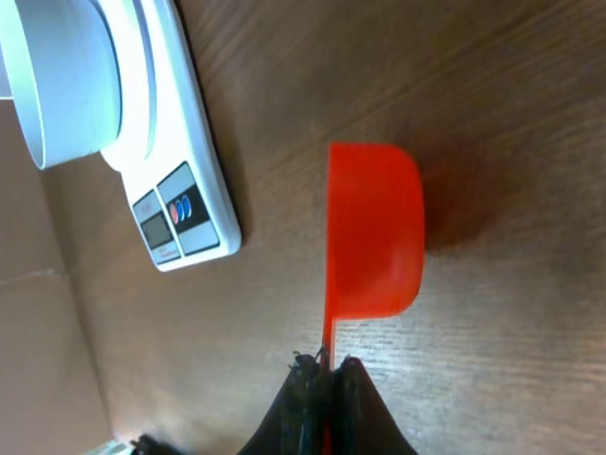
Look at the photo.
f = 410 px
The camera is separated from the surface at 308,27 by 177 mm.
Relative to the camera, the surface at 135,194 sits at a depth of 352 mm.
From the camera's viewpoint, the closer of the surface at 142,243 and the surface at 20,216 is the surface at 142,243.
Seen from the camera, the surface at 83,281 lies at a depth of 820 mm.
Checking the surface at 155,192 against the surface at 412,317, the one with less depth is the surface at 412,317.
